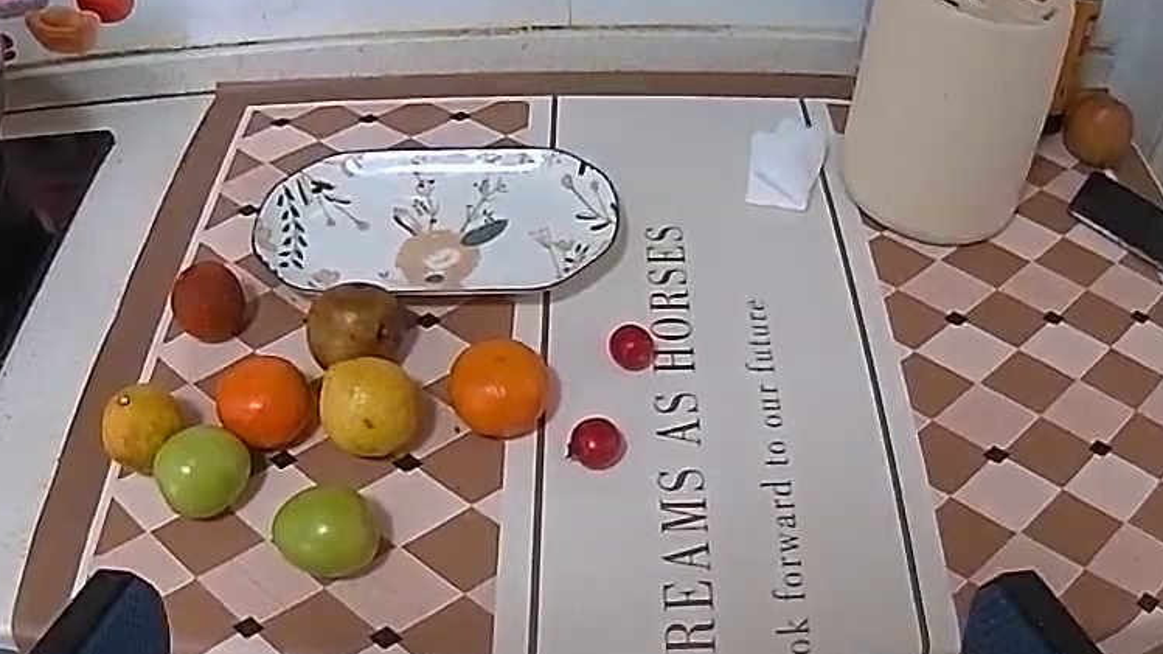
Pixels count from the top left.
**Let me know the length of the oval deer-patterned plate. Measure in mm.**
282

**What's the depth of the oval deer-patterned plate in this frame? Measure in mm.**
740

